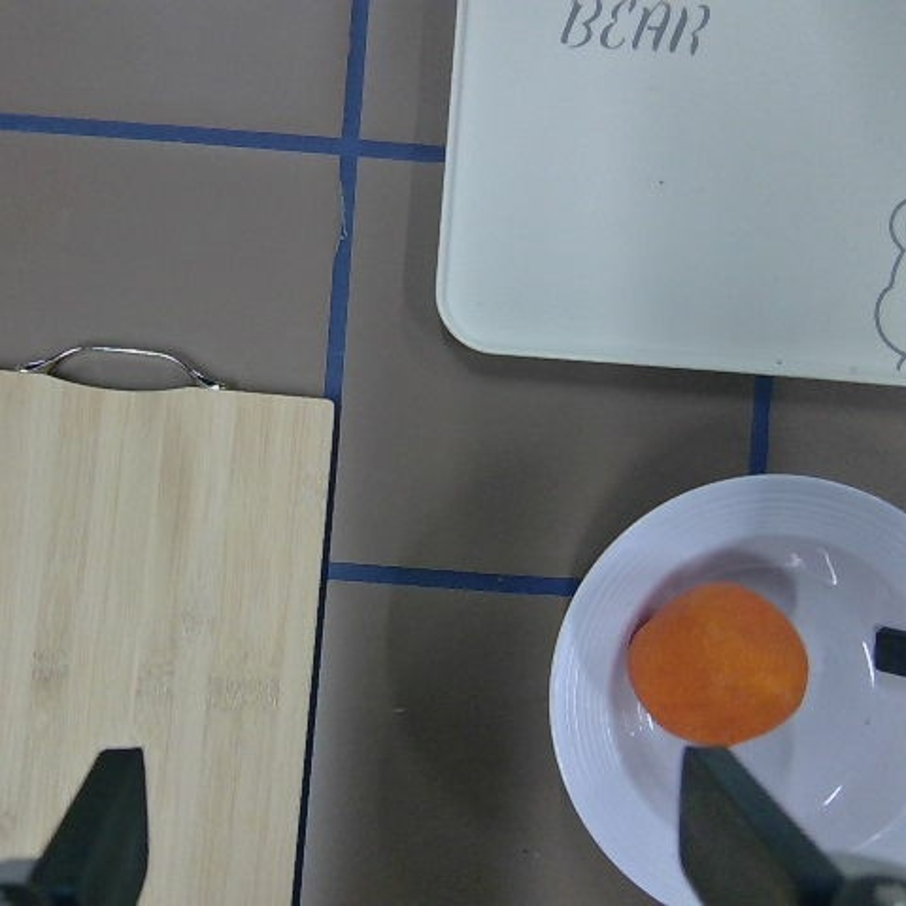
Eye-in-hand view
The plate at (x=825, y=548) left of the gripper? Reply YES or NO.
NO.
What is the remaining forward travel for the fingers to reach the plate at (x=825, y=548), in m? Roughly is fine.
0.30
